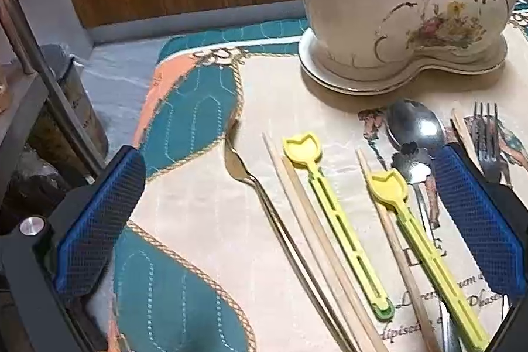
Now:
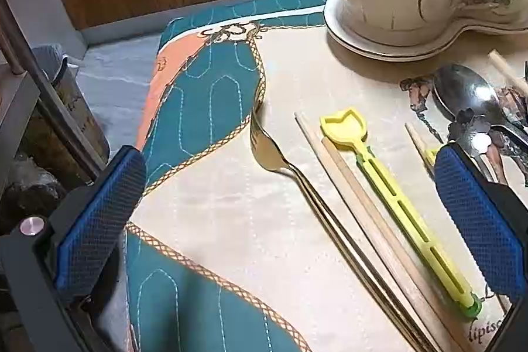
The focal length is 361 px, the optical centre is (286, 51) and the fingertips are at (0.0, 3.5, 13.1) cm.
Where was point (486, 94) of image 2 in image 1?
[433, 129]
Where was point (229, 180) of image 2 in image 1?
[203, 183]
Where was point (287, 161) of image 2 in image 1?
[250, 173]
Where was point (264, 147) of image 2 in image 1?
[232, 160]
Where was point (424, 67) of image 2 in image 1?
[380, 100]
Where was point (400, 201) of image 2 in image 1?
[338, 215]
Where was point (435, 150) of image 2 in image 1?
[377, 175]
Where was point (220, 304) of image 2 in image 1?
[184, 282]
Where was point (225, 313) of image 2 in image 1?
[188, 289]
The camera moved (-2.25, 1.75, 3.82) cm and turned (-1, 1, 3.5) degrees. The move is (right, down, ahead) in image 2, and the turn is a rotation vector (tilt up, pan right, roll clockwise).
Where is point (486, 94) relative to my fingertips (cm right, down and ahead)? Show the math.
In image 1: (433, 129)
Lens distortion: too large to triangulate
Depth by eye ≈ 19.7 cm
Right of the camera ≈ 12.3 cm
Down from the camera ≈ 2.6 cm
Offset = (right, down, depth) − fingertips = (12.3, 2.6, 19.7) − (0.0, 3.5, 13.1) = (12.3, -0.9, 6.6) cm
Between the fingers? no
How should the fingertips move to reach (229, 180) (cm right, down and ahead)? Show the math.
In image 1: (203, 183)
Lens distortion: too large to triangulate
Depth by eye ≈ 18.3 cm
Right of the camera ≈ -3.1 cm
Down from the camera ≈ 6.9 cm
Offset = (right, down, depth) − fingertips = (-3.1, 6.9, 18.3) − (0.0, 3.5, 13.1) = (-3.1, 3.4, 5.2) cm
Between the fingers? no
